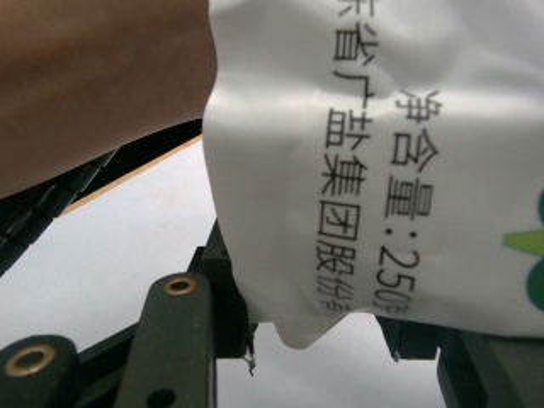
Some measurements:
### The spot at pixel <317, 169> is how far from the spot at pixel <437, 118>? In cm, please.
~2 centimetres

### Checking: how far is the printed packet at pixel <430, 153> from the spot at pixel <79, 284>? In cm, please.
~29 centimetres

### Which is the far one, the spot at pixel <79, 284> or the printed packet at pixel <430, 153>?
the spot at pixel <79, 284>

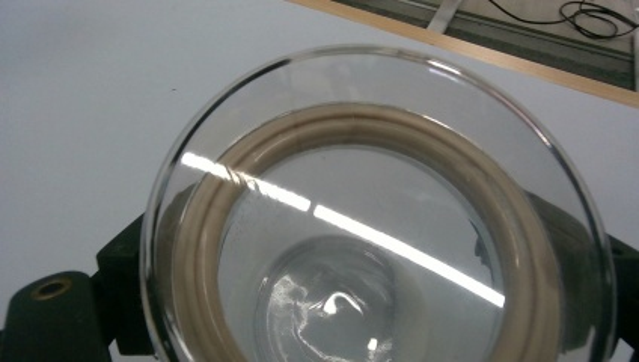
### The spot at pixel <599, 88> is how far from the spot at pixel <543, 38>? In cm, please.
~143 centimetres

### Checking: how far is the spot at pixel <190, 110> from the spot at pixel <543, 100>? In cm, please.
~24 centimetres

### Which is the far one, the spot at pixel <599, 88> or the spot at pixel <543, 38>?
the spot at pixel <543, 38>

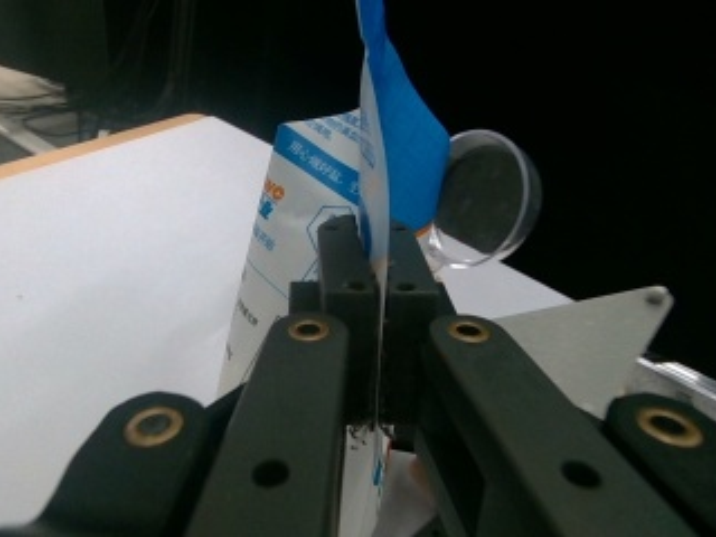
### The spot at pixel <249, 202> is how far from the spot at pixel <701, 325>? In cm, please.
~122 centimetres

### Checking: how far is the spot at pixel <267, 83> from the spot at pixel <699, 361>? In cm, please.
~139 centimetres

### Which is the far one, the spot at pixel <446, 215> or the spot at pixel <535, 247>?
the spot at pixel <535, 247>

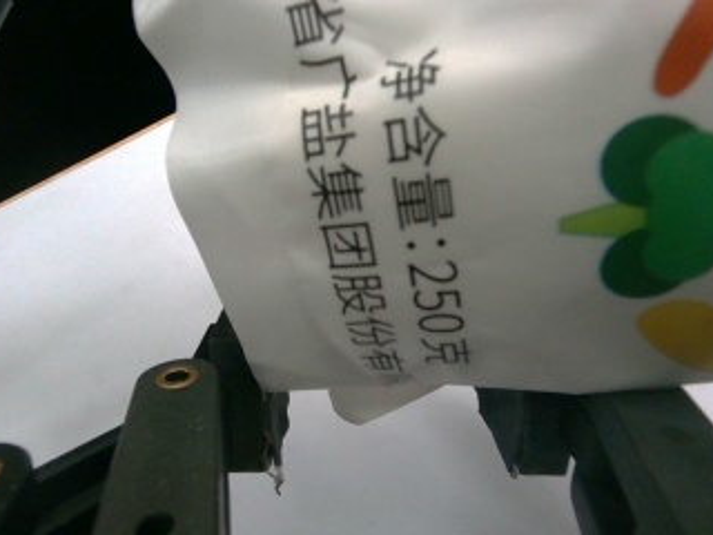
### The spot at pixel <228, 183> is how far from the bag at pixel <486, 168>? In cm, please.
~3 centimetres

### Checking: how far is the spot at pixel <575, 319> from the spot at pixel <56, 290>? In cm, please.
~26 centimetres

### Which is the far one, the spot at pixel <653, 393> or the spot at pixel <56, 290>?
the spot at pixel <56, 290>

